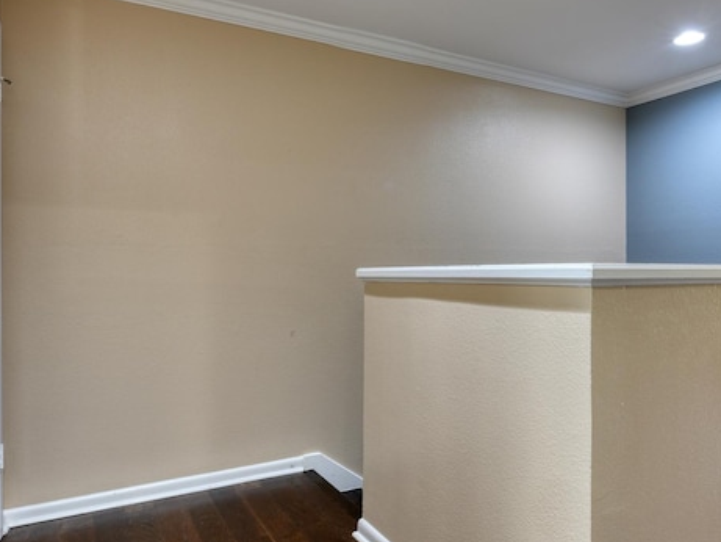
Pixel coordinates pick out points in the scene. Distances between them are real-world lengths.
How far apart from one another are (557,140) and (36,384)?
3392 mm

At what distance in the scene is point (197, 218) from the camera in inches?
106

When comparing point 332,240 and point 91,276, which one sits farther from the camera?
point 332,240

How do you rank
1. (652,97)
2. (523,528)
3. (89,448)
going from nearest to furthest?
(523,528), (89,448), (652,97)

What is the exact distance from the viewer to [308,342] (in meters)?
2.93

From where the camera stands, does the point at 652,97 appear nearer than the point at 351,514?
No

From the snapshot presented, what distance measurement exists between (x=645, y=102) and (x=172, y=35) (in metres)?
3.24

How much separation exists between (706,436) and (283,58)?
2.55m

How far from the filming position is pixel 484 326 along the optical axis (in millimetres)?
1505

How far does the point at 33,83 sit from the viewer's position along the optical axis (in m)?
2.42

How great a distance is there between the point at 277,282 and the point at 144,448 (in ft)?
3.24

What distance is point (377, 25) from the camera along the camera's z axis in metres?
2.94

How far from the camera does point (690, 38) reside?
293 centimetres

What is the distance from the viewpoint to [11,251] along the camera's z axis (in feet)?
7.82

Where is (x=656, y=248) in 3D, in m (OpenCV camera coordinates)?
(2.17, -0.17, 3.80)

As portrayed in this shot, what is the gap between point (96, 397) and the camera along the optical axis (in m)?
2.51

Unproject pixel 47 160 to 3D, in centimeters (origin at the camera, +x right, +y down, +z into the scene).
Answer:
(-133, -47, 244)

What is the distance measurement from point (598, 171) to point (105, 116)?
10.6ft

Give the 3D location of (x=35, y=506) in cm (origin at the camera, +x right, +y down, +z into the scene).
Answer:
(-137, 100, 240)

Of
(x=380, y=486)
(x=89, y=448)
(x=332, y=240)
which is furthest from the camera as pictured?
(x=332, y=240)

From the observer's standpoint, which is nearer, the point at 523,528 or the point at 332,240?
the point at 523,528

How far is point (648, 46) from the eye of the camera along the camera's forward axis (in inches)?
120

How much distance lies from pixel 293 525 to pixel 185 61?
2.17 metres
